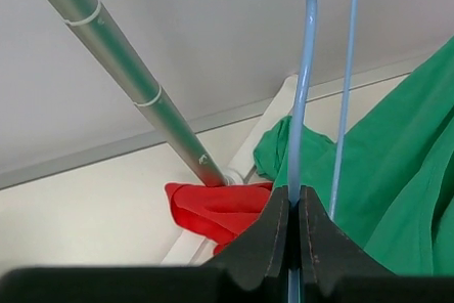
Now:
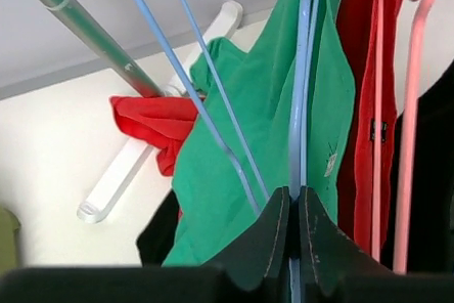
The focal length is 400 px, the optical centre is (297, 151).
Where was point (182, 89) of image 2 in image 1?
[244, 173]
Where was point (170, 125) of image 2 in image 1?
[237, 219]
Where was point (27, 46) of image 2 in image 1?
[71, 124]
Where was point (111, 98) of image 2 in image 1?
[168, 186]
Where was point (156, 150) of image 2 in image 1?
[215, 244]
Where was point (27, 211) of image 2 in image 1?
out of view
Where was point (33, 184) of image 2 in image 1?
hidden
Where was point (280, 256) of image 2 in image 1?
on the gripper
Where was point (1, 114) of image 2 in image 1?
[34, 197]
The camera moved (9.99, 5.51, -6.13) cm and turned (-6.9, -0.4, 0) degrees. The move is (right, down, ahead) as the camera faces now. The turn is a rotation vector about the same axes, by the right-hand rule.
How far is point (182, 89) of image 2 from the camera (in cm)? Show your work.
In image 1: (244, 173)
Lens distortion: small
Corrected for the turn = (244, 173) rotated by (6.9, 0.4, 0) degrees = (247, 125)
Disparity in x = 247 − 182 = 65 px
Pixels from centre = 247 − 297 = -50 px
Depth = (focal length × move right − pixels from centre × move ahead) ÷ disparity = (400 × 9.99 − (-50) × (-6.13)) ÷ 65 = (3996 − 306.5) ÷ 65 = 3689.5 ÷ 65 = 56.8 cm
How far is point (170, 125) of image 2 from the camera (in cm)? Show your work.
In image 1: (237, 219)
Lens distortion: small
Corrected for the turn = (237, 219) rotated by (6.9, 0.4, 0) degrees = (241, 170)
Disparity in x = 241 − 170 = 71 px
Pixels from centre = 241 − 297 = -56 px
Depth = (focal length × move right − pixels from centre × move ahead) ÷ disparity = (400 × 9.99 − (-56) × (-6.13)) ÷ 71 = (3996 − 343.28) ÷ 71 = 3652.72 ÷ 71 = 51.4 cm
